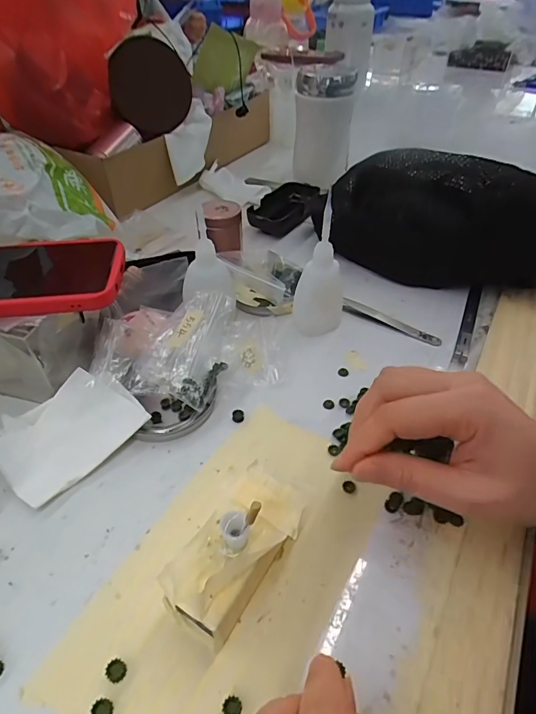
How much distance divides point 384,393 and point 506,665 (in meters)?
0.14

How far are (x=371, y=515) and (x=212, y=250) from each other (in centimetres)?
22.9

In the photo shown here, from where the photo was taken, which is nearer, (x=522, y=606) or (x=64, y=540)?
(x=522, y=606)

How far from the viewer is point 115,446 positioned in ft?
0.95

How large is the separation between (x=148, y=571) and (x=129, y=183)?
1.482 ft

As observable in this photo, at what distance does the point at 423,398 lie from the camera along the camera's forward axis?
22.0 centimetres

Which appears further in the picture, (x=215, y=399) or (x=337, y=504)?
(x=215, y=399)

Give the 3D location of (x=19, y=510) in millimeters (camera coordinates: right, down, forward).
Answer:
(-152, 94, 261)

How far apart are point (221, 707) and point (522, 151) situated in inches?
43.05

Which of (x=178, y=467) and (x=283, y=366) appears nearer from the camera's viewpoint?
(x=178, y=467)

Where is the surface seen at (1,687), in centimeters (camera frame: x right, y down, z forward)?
(-12.5, 15.5, 20.1)

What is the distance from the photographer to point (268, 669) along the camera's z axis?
20.6cm

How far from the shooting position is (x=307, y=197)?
559mm

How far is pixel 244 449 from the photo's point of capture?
29.5 cm

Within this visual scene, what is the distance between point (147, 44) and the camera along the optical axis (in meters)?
0.50

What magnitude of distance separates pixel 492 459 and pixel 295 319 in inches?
8.17

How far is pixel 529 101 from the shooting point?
1.27m

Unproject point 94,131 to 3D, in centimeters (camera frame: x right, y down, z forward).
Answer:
(-20.1, -26.1, 49.7)

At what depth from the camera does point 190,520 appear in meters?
0.26

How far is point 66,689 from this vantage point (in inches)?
7.86

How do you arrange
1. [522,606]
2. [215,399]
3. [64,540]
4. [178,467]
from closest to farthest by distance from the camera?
[522,606]
[64,540]
[178,467]
[215,399]

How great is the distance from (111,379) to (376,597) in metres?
0.22

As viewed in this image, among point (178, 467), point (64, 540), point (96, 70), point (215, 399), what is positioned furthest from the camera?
point (96, 70)
